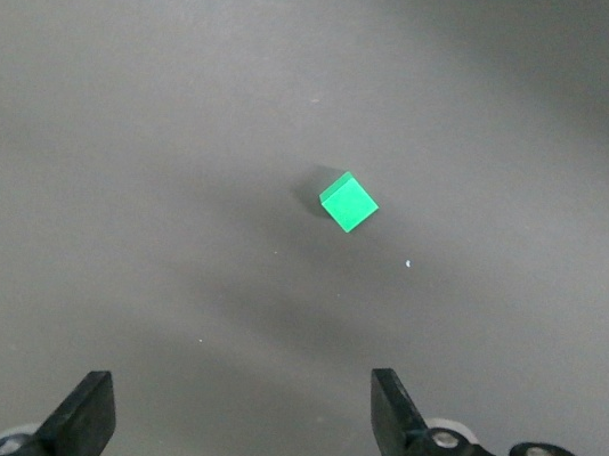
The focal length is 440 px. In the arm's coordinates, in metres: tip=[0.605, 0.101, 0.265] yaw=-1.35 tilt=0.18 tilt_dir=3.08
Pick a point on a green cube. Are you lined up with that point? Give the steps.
Green cube: at (349, 201)
Where the gripper would land: (274, 224)
Offset right in the image ≈ 0.067 m
Offset up in the image ≈ 0.028 m
Image right, in the arm's axes = (cos(yaw), sin(yaw)) = (cos(-1.35), sin(-1.35)) = (0.219, -0.976)
Image up, in the arm's axes = (-sin(yaw), cos(yaw)) = (0.976, 0.219)
Move = offset right * image right + offset up * image up = 0.067 * (0.219, -0.976) + 0.028 * (0.976, 0.219) = (0.042, -0.059) m
Target = tip + move = (0.605, 0.101) + (0.042, -0.059) = (0.647, 0.042) m
Distance to move = sqrt(0.042^2 + (-0.059)^2) = 0.072 m
Lined up (within 0.02 m)? 0.072 >= 0.02, so no
